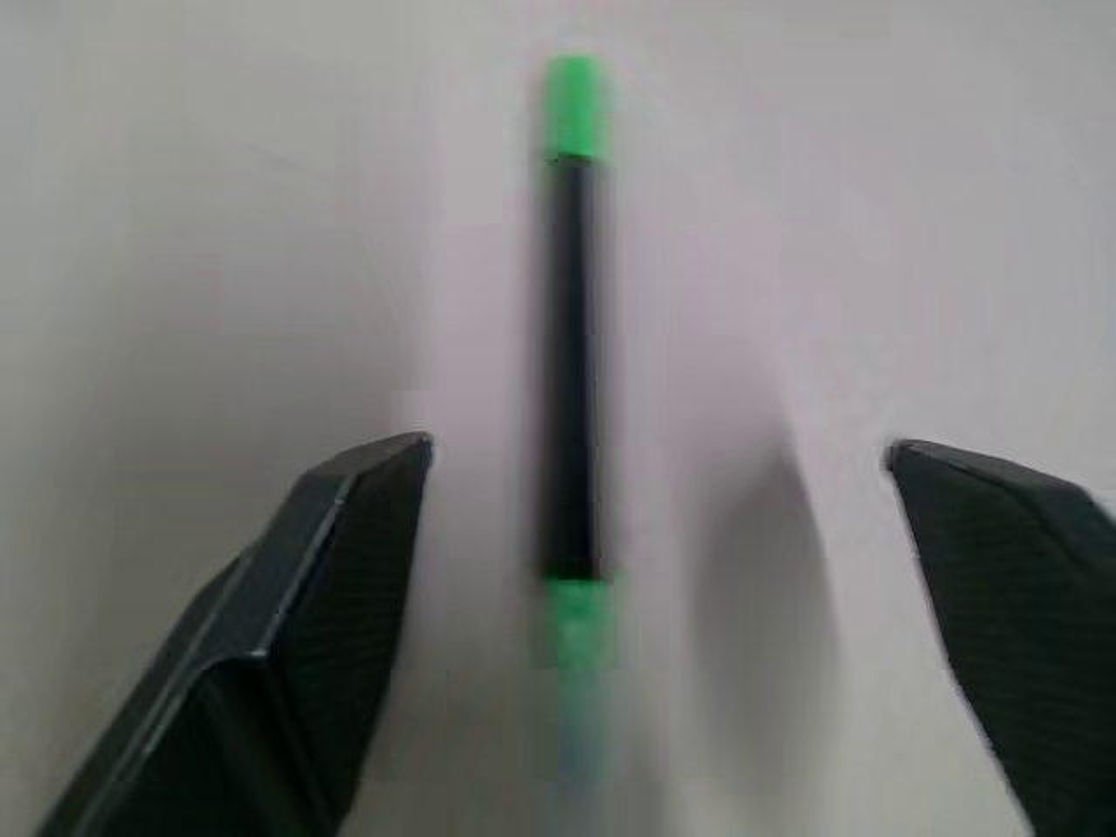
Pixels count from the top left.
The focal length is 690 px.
[INFO] the bright green cap @ (576, 96) span across: 0.012 meters
